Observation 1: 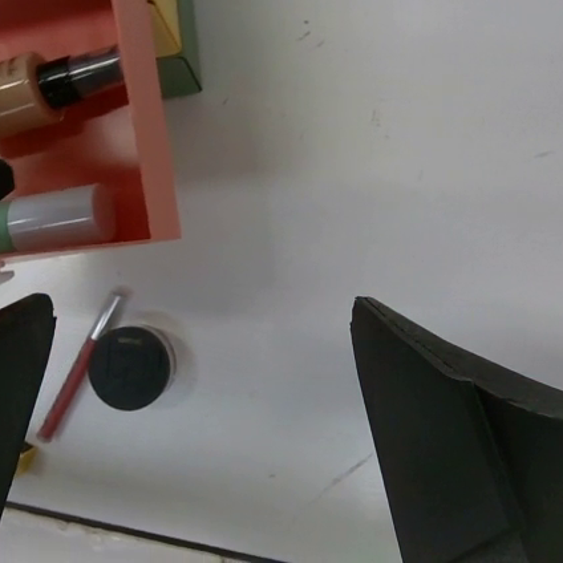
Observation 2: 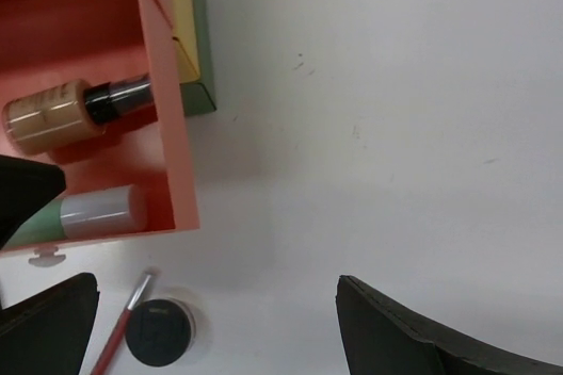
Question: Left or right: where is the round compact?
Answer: Left.

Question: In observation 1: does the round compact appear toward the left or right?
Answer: Left.

